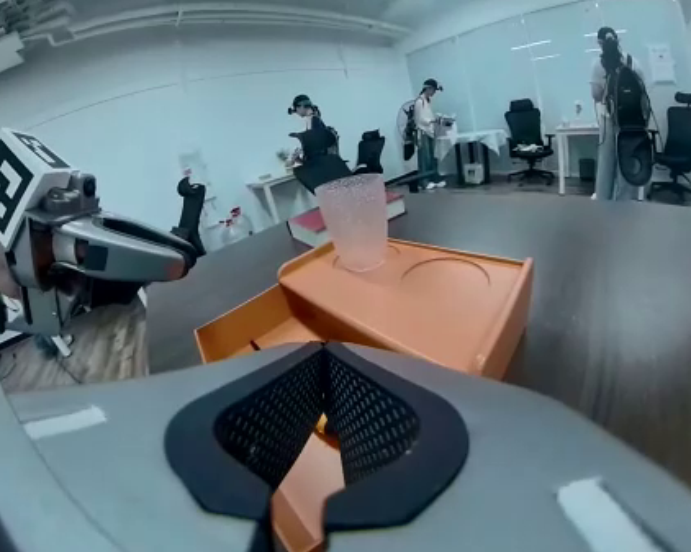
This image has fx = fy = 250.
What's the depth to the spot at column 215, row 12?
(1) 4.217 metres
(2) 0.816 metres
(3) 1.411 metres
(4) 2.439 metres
(3)
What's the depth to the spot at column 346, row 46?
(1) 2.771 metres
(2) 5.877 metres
(1)
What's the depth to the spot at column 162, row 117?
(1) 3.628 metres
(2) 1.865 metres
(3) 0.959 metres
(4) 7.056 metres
(2)
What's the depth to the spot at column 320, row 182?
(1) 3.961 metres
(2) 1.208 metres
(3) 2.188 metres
(2)
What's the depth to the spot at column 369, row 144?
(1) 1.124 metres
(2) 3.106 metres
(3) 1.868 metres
(2)
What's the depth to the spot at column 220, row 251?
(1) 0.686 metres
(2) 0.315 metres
(1)
